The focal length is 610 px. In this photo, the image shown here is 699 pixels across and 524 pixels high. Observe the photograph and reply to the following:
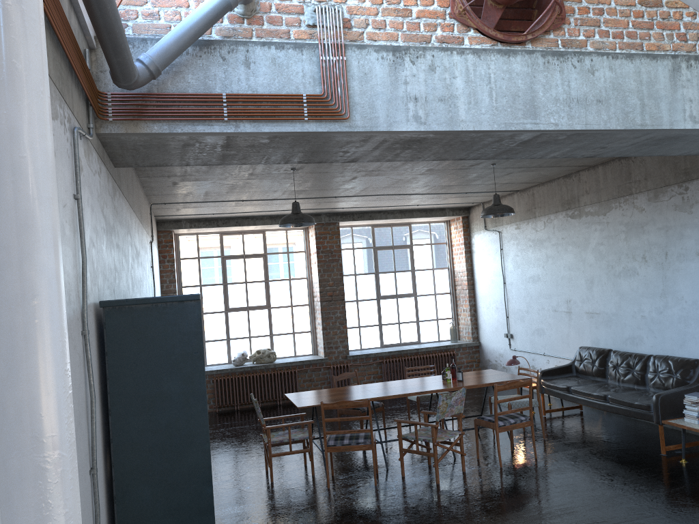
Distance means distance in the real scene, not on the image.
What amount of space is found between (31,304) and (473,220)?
42.4 ft

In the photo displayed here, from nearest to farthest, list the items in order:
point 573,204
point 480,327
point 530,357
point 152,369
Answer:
point 152,369 < point 573,204 < point 530,357 < point 480,327

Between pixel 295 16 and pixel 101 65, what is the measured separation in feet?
4.77

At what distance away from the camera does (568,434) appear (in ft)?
27.5

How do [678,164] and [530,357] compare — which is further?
[530,357]

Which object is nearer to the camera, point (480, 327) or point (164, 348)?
point (164, 348)

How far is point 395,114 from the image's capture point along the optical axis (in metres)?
4.61

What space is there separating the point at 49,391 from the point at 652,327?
882 centimetres

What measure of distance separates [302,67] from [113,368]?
8.11ft

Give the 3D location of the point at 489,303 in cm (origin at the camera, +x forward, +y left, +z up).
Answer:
(1314, -304, -91)

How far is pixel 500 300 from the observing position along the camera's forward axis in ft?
41.6

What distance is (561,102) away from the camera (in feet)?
16.4

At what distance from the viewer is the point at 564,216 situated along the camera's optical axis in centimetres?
1035

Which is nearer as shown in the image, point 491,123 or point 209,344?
point 491,123

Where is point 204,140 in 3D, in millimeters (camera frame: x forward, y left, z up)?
(4447, 1066, 895)

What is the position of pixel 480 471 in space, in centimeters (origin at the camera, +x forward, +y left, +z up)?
(710, -154, -246)

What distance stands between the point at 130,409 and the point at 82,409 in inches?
21.8

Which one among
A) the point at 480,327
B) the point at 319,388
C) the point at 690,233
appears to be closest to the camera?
the point at 690,233

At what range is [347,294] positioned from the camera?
13.8 meters

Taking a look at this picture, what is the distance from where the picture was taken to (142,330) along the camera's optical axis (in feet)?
11.7

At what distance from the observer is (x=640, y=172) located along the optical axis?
338 inches

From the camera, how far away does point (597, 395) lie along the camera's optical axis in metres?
8.21

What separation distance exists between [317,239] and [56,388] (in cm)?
1174
